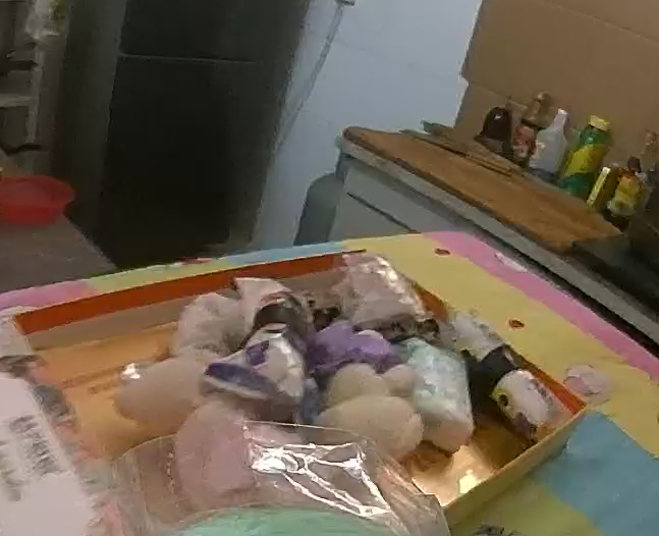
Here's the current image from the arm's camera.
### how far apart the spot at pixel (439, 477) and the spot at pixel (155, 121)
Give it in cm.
185.5 cm

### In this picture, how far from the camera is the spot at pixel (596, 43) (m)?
1.492 m

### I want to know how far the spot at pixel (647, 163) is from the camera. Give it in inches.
55.3 in

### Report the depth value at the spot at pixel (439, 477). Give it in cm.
33.9 cm

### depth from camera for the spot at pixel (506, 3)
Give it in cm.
166.2 cm

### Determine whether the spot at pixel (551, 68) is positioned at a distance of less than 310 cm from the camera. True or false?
true

